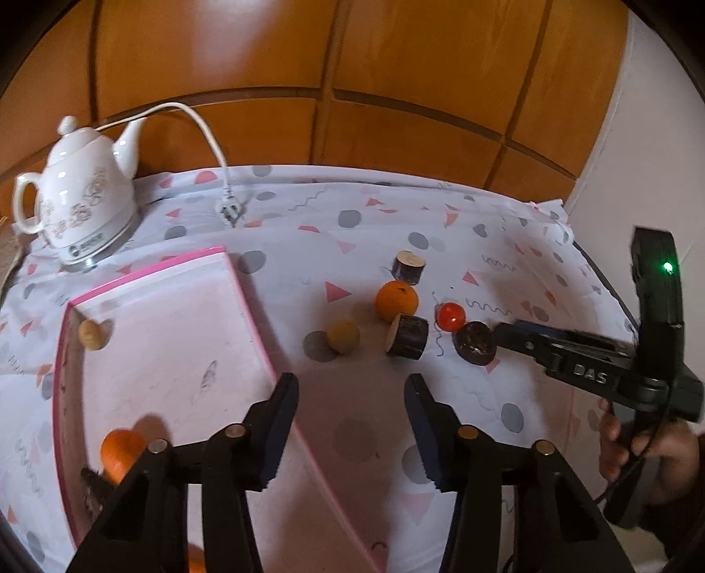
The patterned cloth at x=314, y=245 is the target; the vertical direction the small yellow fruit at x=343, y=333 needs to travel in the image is up.
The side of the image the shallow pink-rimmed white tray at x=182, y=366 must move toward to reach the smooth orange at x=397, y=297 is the right.
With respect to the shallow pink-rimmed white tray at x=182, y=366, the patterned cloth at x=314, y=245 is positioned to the right in the frame.
